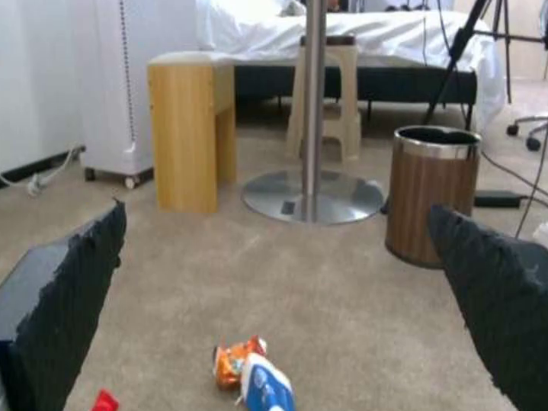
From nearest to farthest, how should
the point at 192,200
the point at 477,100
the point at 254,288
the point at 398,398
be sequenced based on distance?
1. the point at 398,398
2. the point at 254,288
3. the point at 192,200
4. the point at 477,100

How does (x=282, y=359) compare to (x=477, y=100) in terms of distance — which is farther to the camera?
(x=477, y=100)

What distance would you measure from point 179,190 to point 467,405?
88.5cm

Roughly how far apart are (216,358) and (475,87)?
1730 millimetres

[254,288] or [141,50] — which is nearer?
[254,288]

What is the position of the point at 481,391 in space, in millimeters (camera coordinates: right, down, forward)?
(343, 232, 631)

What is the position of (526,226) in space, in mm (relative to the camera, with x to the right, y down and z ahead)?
(747, 48, 1146)

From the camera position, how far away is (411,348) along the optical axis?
2.322 feet

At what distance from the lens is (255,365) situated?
1.805 feet

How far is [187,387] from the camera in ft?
1.961

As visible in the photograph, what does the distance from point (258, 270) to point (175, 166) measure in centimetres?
42.4

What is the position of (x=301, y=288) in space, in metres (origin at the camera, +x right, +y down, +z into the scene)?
(0.061, 0.142, 0.851)

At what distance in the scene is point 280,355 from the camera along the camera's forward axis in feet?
2.201

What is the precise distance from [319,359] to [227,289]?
0.260 metres

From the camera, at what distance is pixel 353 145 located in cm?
171.6

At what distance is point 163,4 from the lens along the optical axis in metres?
1.298

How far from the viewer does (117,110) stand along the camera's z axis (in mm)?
1276

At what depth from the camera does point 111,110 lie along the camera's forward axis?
1.286 metres

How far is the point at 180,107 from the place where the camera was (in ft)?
3.574

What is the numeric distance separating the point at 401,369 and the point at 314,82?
0.693m

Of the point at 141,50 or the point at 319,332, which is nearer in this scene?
the point at 319,332

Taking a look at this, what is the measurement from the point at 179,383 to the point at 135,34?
3.121ft

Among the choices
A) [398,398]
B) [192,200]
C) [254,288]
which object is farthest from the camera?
[192,200]
